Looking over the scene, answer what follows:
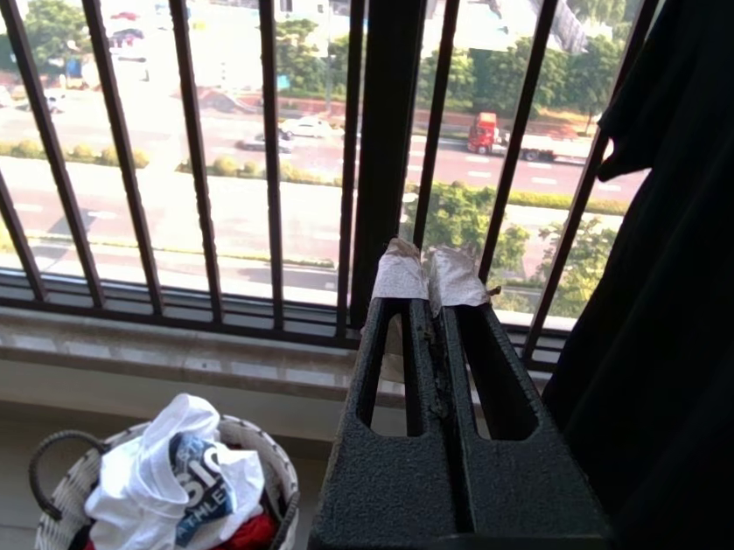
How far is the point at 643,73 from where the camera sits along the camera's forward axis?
0.505 metres

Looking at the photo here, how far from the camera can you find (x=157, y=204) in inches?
41.35

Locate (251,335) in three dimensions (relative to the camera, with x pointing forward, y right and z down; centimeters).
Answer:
(117.7, -23.6, 12.4)

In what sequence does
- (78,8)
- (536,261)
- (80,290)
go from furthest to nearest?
(80,290) → (536,261) → (78,8)

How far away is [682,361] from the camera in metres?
0.484

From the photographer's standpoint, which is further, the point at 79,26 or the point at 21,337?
the point at 21,337

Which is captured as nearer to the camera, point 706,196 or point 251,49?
point 706,196

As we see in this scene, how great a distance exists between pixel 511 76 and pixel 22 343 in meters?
1.062

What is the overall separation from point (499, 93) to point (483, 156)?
105mm

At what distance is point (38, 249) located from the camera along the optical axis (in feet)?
3.833

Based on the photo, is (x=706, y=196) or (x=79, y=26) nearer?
(x=706, y=196)

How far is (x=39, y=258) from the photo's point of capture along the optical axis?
118.3 cm

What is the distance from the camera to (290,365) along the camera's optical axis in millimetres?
1158

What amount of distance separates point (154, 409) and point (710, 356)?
112.7cm

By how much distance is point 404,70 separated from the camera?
84.2cm

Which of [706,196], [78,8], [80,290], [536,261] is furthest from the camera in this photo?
[80,290]

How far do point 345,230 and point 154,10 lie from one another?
45.2 cm

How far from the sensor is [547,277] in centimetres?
103.5

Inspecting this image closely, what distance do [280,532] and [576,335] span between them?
0.502m

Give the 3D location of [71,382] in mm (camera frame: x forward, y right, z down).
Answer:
(1230, -631, 230)

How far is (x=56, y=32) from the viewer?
33.86 inches

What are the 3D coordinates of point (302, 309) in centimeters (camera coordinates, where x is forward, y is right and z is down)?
(119.6, -13.4, 7.1)

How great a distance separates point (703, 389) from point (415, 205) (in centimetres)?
61.7
